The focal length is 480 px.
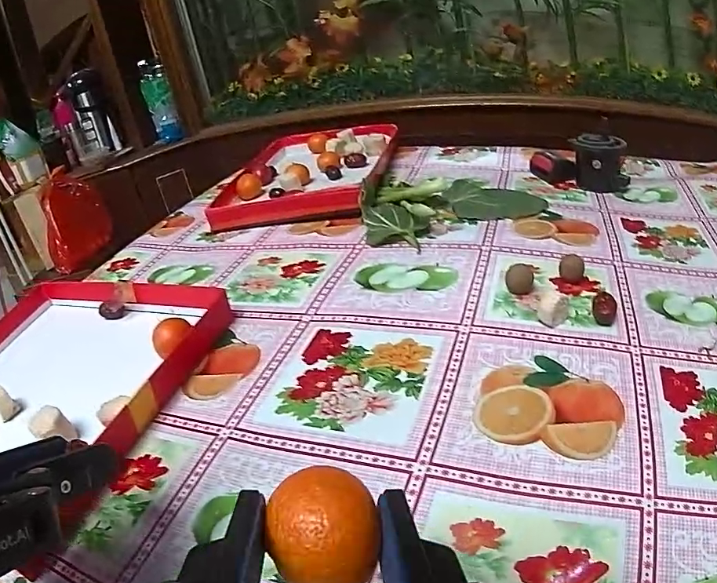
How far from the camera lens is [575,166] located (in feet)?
1.793

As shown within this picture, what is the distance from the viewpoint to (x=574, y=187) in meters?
0.546

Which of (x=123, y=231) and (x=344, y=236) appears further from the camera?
(x=123, y=231)

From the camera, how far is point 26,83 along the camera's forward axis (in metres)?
1.727

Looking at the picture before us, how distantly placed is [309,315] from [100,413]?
174mm

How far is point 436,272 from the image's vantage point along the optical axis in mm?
399

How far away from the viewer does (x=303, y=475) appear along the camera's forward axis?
4.21 inches

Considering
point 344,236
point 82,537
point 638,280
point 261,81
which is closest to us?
point 82,537

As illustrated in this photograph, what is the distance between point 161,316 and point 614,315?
1.215 feet

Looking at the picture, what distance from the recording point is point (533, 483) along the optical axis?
0.705 feet

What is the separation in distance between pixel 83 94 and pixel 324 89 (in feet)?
3.374

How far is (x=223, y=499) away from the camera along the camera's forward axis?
0.762 feet

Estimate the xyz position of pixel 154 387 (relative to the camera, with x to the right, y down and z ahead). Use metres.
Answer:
(-0.135, 0.060, 0.296)

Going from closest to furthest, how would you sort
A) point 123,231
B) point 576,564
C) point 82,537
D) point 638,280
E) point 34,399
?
point 576,564, point 82,537, point 34,399, point 638,280, point 123,231

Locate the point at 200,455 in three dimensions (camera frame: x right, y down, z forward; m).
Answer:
(-0.093, 0.095, 0.263)

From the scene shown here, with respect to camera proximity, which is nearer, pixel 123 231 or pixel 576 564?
pixel 576 564

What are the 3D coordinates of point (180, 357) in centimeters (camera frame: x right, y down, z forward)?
(-12.4, 4.4, 32.1)

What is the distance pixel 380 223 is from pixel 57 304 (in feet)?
1.188

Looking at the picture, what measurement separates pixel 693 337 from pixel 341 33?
1282mm

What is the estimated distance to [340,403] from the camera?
284mm

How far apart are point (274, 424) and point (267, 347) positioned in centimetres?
8.2

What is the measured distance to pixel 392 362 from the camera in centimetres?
31.1

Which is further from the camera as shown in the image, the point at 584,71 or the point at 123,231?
the point at 123,231
